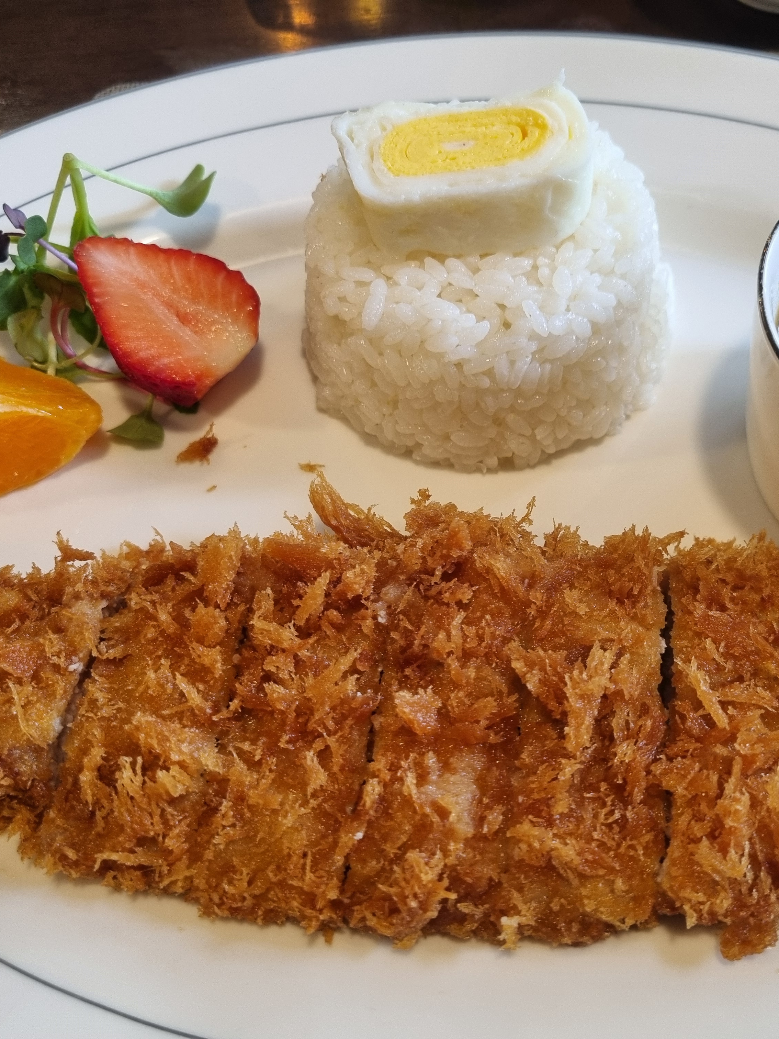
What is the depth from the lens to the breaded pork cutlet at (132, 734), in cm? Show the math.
Opposite edges: (232, 529), (122, 889)
Physical size across the view: about 7.0 cm
Size in pixels = sqrt((232 - 122)^2 + (889 - 529)^2) = 376 px
Focal length: about 1040 px
Depth = focal length * physical size / size in pixels = 1040 * 7.0 / 376 = 19.4 cm
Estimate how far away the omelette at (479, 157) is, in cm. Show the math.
Opposite edges: (352, 184), (593, 151)
Physical size across the view: about 5.0 cm
Size in pixels = sqrt((593 - 352)^2 + (184 - 151)^2) = 243 px
Depth = focal length * physical size / size in pixels = 1040 * 5.0 / 243 = 21.4 cm
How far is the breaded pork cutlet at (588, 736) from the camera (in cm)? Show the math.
Opposite edges: (575, 532), (562, 942)
Physical size across the view: about 7.4 cm
Size in pixels = sqrt((575 - 562)^2 + (942 - 532)^2) = 410 px
Depth = focal length * physical size / size in pixels = 1040 * 7.4 / 410 = 18.8 cm
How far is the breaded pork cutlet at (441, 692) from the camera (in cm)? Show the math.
Opposite edges: (464, 511), (409, 945)
Physical size across the view: about 8.0 cm
Size in pixels = sqrt((464 - 409)^2 + (945 - 511)^2) = 437 px
Depth = focal length * physical size / size in pixels = 1040 * 8.0 / 437 = 19.0 cm
